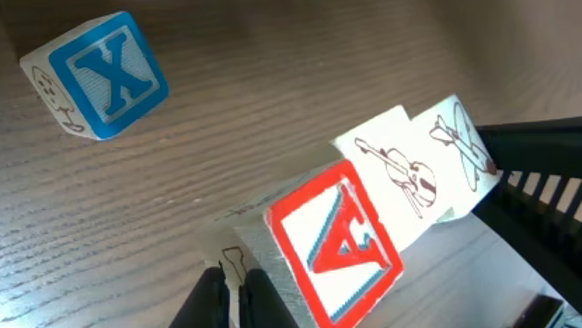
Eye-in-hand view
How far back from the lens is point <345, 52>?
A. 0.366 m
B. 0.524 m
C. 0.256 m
C
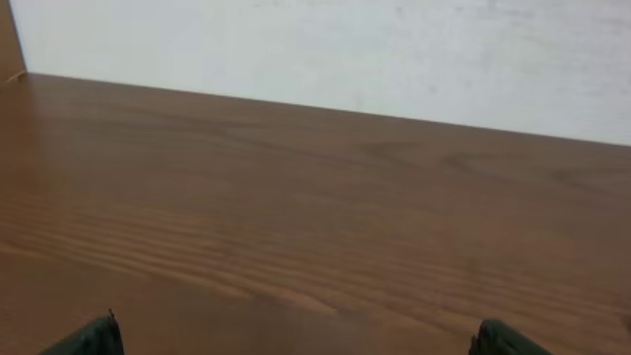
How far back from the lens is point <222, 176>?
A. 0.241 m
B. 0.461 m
B
